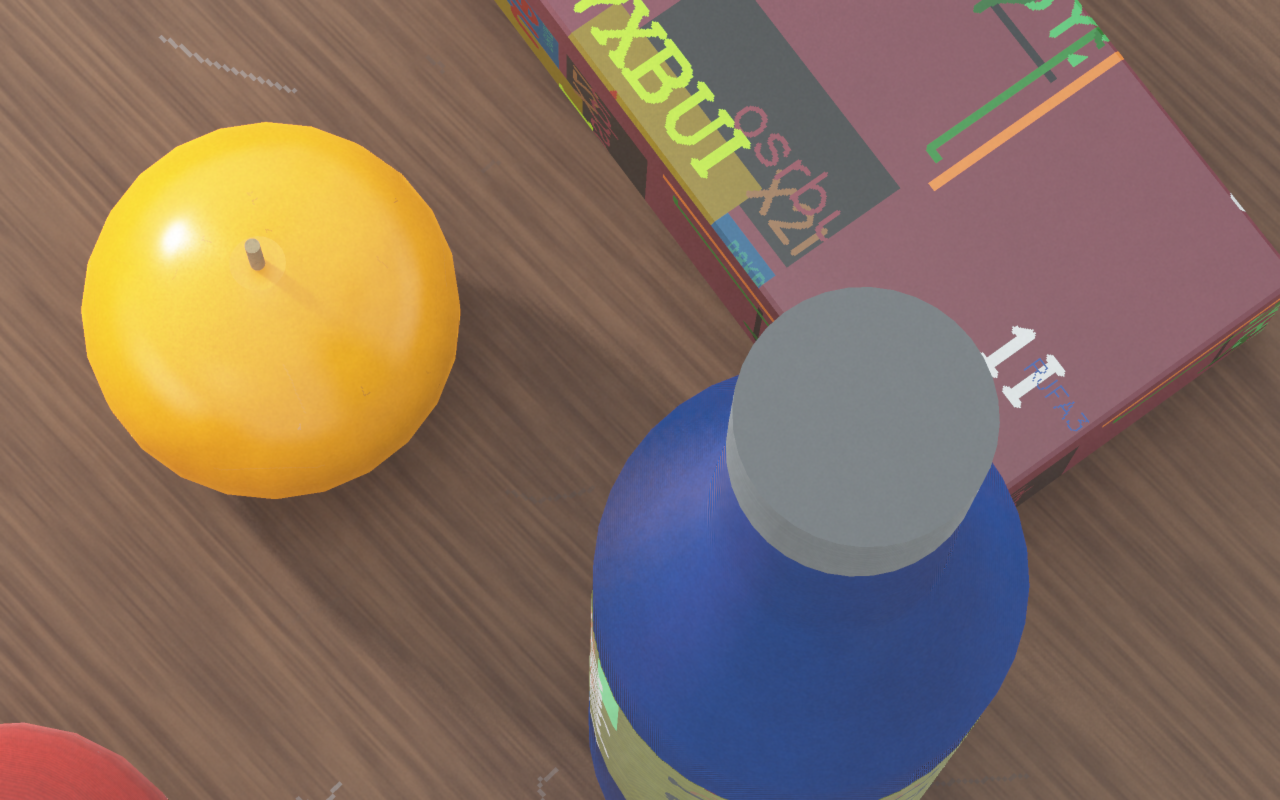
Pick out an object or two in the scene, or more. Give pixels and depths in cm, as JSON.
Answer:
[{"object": "bottle", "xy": [809, 568], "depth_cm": 41.4}]

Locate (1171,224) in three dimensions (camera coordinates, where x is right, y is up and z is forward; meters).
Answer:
(0.091, 0.030, 0.609)

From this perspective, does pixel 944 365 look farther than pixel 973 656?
No

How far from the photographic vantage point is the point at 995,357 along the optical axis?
60.3 centimetres

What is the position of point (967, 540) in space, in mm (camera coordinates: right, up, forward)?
(42, -18, 455)

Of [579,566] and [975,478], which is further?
[579,566]

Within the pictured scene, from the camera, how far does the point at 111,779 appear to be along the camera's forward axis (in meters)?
0.570

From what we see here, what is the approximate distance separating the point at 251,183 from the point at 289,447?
4.4 cm

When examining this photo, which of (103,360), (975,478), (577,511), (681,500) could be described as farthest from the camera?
(577,511)

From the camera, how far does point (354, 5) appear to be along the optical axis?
2.141 ft

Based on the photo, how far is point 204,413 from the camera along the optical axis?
1.912 ft

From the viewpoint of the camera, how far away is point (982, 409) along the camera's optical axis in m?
0.398

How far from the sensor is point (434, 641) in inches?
24.59

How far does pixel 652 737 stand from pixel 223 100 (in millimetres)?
199

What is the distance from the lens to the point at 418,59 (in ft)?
2.134

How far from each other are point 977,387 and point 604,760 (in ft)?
0.640

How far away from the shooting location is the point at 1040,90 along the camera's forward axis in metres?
0.615

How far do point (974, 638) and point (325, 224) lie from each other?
161 millimetres
